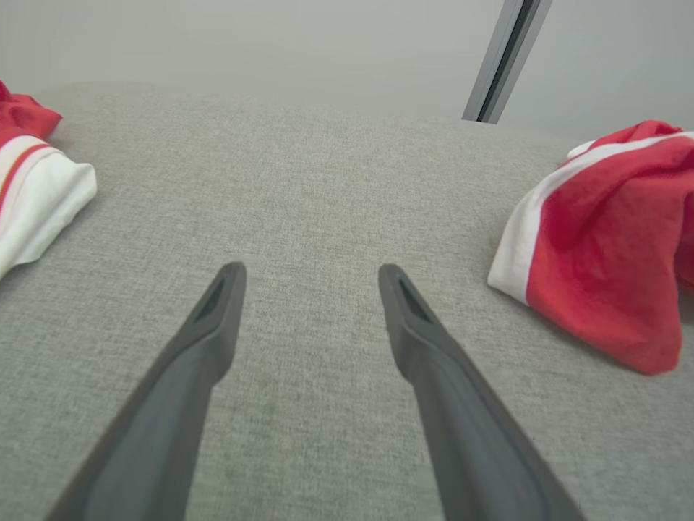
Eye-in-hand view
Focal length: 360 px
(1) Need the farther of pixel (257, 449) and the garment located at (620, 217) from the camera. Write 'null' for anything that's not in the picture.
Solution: The garment located at (620, 217)
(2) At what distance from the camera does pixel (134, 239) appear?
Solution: 17.5 centimeters
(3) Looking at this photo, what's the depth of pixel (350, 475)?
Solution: 11.9 centimeters
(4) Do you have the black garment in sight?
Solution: No
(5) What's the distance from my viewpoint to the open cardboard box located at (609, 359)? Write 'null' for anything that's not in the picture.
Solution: null
